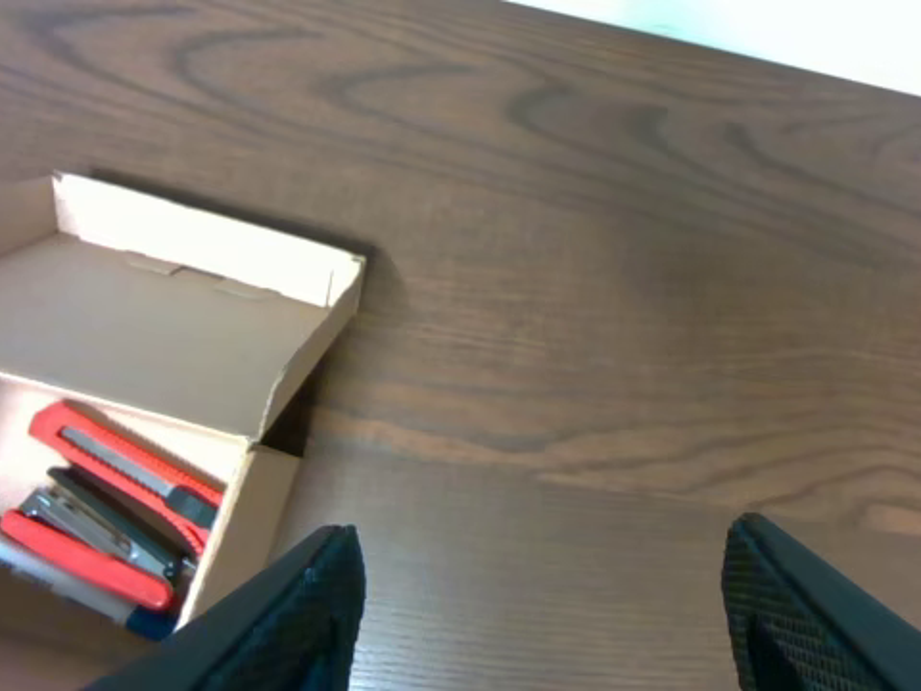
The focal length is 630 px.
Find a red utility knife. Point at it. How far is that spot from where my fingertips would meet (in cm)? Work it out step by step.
Where the fingertips would meet: at (537, 571), depth ≈ 9.5 cm
Red utility knife: at (94, 567), depth ≈ 34.0 cm
Ahead = object depth - fingertip depth = 34.0 - 9.5 = 24.5 cm
Right of the fingertips ≈ -24.5 cm
Down from the fingertips ≈ 8.9 cm
Straight-line distance = √(ahead² + right² + down²) = √(24.5² + (-24.5)² + 8.9²) = 35.8 cm
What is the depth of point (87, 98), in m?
0.42
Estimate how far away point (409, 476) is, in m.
0.39
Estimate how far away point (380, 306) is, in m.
0.41
